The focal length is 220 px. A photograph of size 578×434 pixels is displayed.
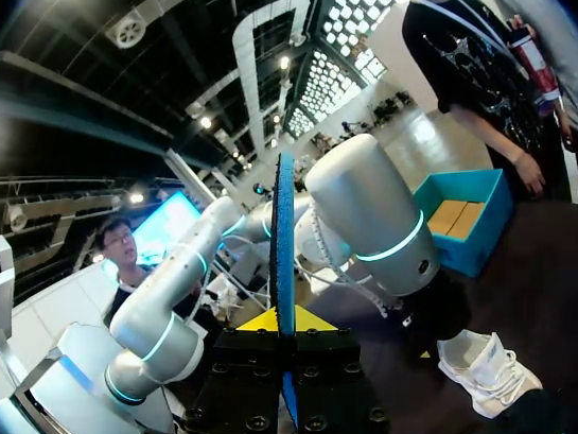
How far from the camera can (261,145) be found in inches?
306.48

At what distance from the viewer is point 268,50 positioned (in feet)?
17.713

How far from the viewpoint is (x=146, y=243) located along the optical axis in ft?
5.321

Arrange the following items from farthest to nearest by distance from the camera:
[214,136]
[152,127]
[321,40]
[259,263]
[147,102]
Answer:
[214,136]
[321,40]
[152,127]
[147,102]
[259,263]

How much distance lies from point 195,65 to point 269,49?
7.821 feet

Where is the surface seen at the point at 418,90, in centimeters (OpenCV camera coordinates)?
(338.0, -334.7, 445.6)

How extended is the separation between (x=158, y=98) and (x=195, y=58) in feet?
4.778

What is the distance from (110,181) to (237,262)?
5.483m

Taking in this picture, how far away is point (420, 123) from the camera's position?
466.9 cm

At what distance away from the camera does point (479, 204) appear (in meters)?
0.577

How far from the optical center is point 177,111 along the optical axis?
18.744ft

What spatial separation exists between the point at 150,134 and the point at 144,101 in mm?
1384

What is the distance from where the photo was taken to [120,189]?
225.90 inches

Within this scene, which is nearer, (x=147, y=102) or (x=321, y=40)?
(x=147, y=102)

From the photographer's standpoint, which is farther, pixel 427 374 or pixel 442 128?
pixel 442 128

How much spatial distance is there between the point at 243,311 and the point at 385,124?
7.176 m

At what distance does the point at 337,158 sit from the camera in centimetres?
20.7

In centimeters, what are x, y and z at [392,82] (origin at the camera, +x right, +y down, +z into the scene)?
(329.3, -432.0, 561.5)

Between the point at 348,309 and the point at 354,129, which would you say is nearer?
the point at 348,309

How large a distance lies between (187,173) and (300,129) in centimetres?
428.9

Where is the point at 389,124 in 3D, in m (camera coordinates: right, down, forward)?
(3.474, -3.218, 6.711)

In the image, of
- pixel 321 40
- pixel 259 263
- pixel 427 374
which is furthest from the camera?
pixel 321 40

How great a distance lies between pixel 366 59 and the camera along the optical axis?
552.5 cm
